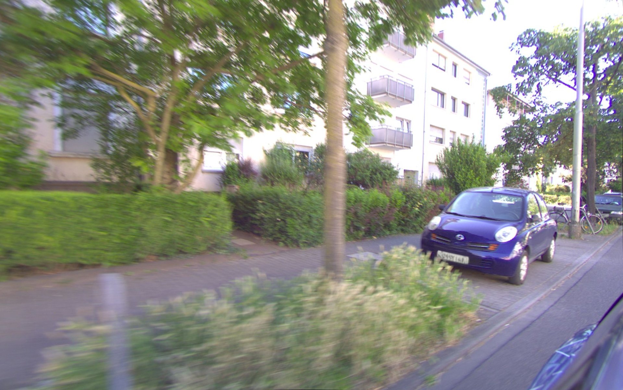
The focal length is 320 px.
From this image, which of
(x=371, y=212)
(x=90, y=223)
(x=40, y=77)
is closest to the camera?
(x=40, y=77)

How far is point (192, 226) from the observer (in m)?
5.41

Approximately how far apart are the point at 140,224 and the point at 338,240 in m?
4.62

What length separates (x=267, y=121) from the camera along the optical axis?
535cm

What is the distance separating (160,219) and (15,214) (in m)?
1.67

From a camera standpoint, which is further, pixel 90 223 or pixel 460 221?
pixel 460 221

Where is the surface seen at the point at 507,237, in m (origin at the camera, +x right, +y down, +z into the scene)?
(3.26, 0.72, 5.25)

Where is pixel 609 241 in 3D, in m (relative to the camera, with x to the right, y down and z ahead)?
(9.20, 1.46, 9.82)

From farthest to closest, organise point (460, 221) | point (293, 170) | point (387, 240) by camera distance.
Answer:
1. point (293, 170)
2. point (387, 240)
3. point (460, 221)

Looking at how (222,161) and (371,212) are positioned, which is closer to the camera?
(371,212)

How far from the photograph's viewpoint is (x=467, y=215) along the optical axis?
5816mm

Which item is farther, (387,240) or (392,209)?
(392,209)

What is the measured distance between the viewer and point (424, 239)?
231 inches

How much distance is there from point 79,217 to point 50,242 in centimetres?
43

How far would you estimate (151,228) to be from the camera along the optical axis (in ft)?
16.1

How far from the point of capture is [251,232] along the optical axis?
27.0ft

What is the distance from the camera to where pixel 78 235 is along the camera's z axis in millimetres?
4315

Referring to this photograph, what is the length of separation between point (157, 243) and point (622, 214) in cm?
1978

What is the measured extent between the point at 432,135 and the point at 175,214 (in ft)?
84.1

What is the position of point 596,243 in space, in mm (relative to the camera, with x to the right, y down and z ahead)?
(8437, 1455, 9385)

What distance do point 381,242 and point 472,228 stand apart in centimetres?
280

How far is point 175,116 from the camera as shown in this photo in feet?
19.5

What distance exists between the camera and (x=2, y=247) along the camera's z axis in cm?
383
